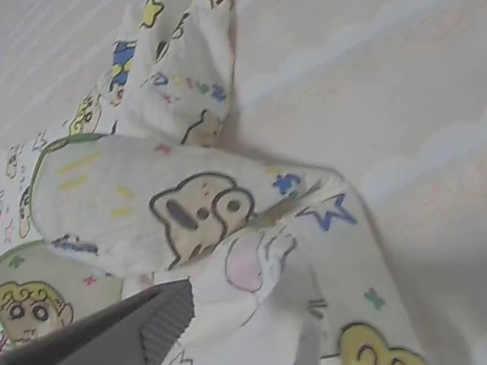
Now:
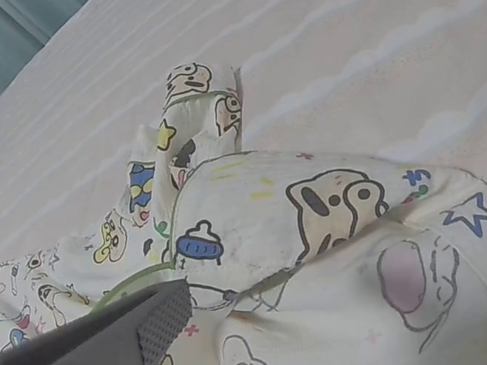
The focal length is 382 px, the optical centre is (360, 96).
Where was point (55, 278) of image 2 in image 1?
[31, 168]
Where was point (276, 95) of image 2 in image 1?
out of view
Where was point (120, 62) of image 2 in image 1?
out of view
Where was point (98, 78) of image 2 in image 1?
out of view
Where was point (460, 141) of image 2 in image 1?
out of view
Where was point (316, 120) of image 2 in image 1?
out of view
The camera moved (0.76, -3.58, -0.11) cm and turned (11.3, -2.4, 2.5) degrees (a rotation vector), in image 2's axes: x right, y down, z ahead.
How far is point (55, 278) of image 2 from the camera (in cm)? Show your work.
In image 1: (31, 168)
Lens distortion: too large to triangulate
Depth ≈ 25.9 cm
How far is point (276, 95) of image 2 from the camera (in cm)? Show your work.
In image 1: out of view, so can't triangulate
Depth ≈ 27.0 cm
